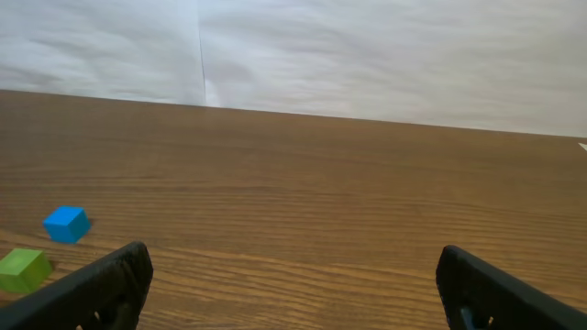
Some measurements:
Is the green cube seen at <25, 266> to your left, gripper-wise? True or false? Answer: true
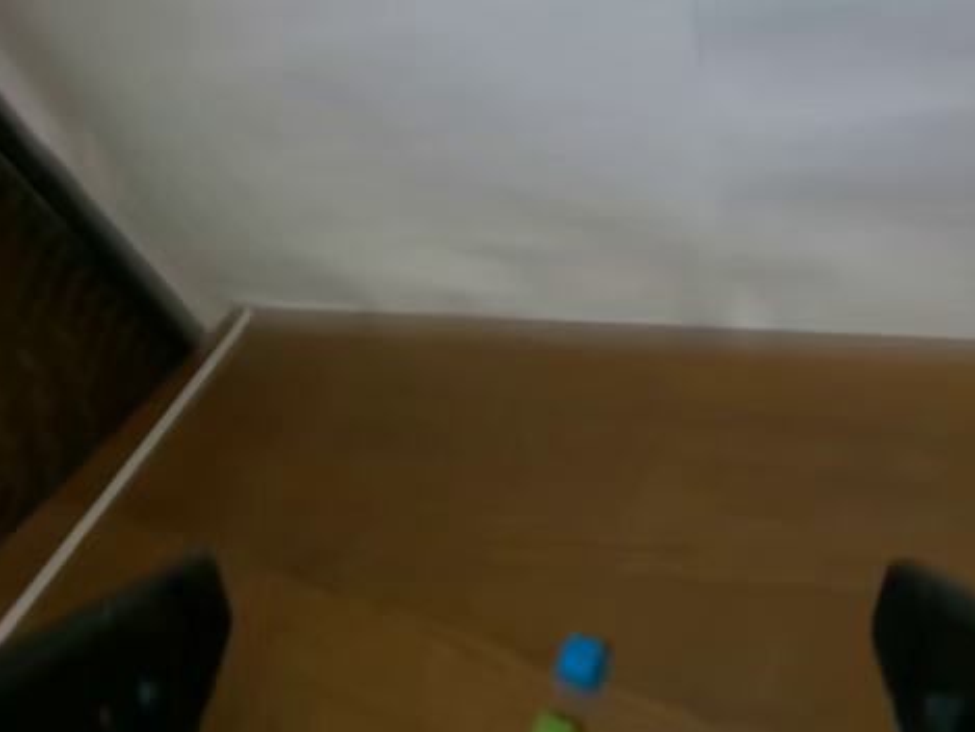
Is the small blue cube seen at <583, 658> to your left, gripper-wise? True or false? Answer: false
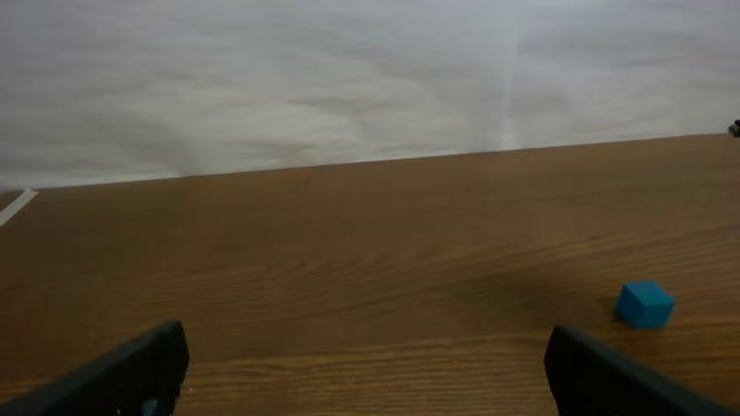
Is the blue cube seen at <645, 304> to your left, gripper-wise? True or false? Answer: false
